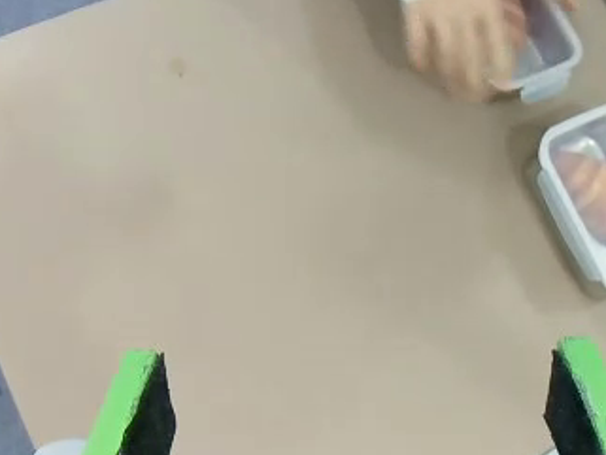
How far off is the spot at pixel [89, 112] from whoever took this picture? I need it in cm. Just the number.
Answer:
63.0
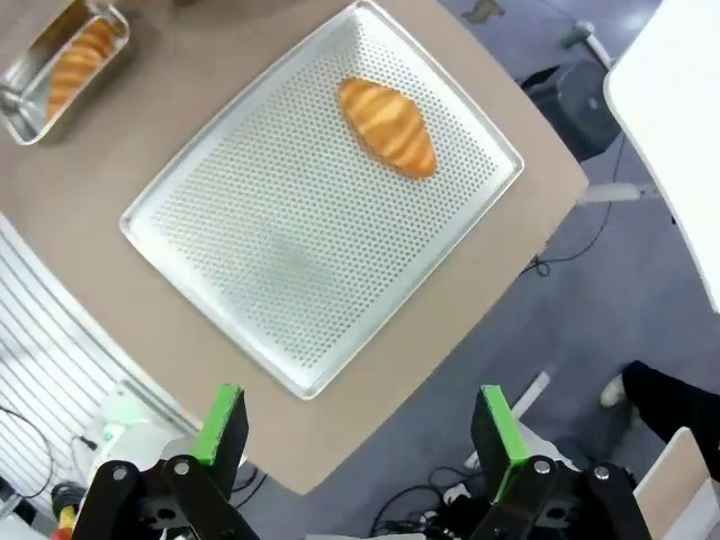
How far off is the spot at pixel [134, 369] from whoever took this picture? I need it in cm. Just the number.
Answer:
55.7
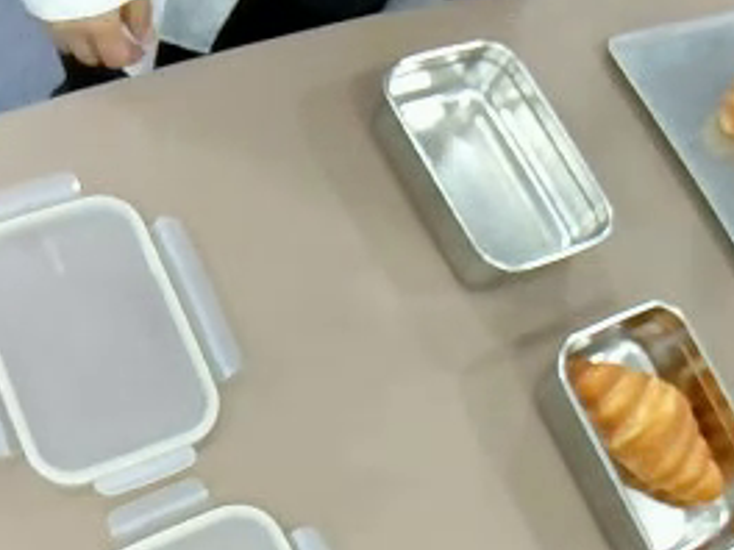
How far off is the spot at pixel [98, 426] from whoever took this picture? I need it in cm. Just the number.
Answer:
60.4
